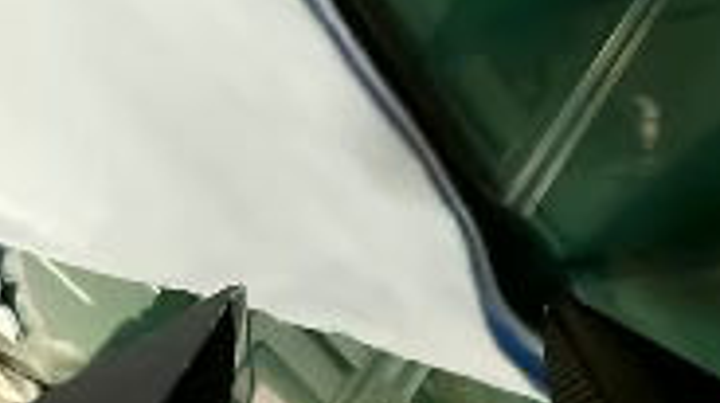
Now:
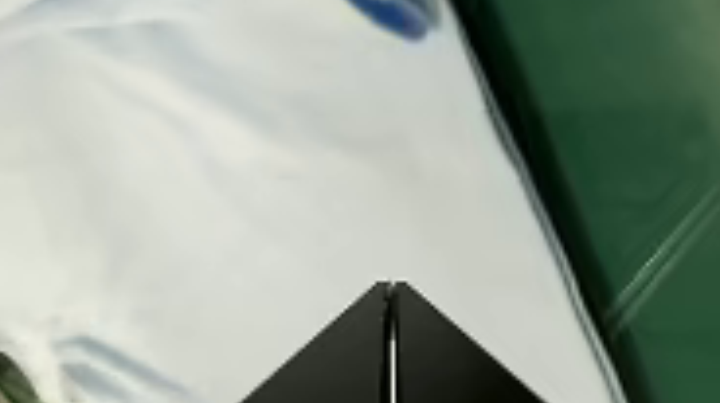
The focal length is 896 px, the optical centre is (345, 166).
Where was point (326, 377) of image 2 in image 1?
on the gripper
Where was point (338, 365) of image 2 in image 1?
on the gripper
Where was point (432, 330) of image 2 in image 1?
on the gripper
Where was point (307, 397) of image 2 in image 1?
on the gripper
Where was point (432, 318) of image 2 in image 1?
on the gripper
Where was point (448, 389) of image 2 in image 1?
on the gripper
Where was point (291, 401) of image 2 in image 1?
on the gripper
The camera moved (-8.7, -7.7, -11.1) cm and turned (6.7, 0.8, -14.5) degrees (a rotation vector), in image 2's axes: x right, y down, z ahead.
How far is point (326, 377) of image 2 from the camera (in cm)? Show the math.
Same point in image 1: it moves with the camera, so can't triangulate
Depth by eye: about 12.2 cm
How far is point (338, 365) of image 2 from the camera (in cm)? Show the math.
Same point in image 1: it moves with the camera, so can't triangulate
Depth by eye: about 12.7 cm
